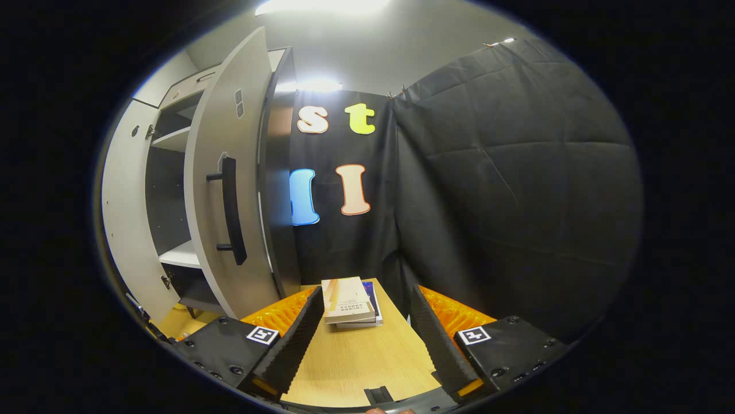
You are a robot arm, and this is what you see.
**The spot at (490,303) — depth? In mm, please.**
Around 535 mm

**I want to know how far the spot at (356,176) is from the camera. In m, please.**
Around 1.055 m

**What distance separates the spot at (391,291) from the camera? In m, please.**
Around 1.142 m

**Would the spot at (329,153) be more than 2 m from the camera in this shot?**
No

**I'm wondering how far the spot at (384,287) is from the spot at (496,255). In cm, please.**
Around 80.8 cm

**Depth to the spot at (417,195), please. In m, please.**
Around 0.947 m

